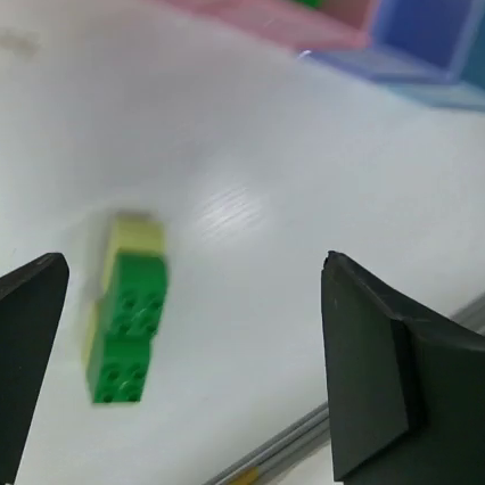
- Along whichever side is longest, how long is the green lego at [132, 303]?
Options: 0.034 meters | 0.052 meters | 0.014 meters | 0.022 meters
- 0.052 meters
- Ignore everything else; how wide is the green lego at [132, 303]?
Options: 0.017 meters | 0.035 meters | 0.073 meters | 0.152 meters
- 0.035 meters
- How wide does the bright green brick at [120, 360] measure?
Options: 0.039 meters | 0.022 meters
- 0.039 meters
- Where along the depth axis is the bright green brick at [120, 360], counting from the camera?
Options: 0.270 meters | 0.387 meters | 0.189 meters
- 0.270 meters
- How far away from the viewer does the green lego at [132, 303] sit?
Options: 0.528 meters | 1.064 meters | 0.262 meters | 2.144 meters
- 0.262 meters
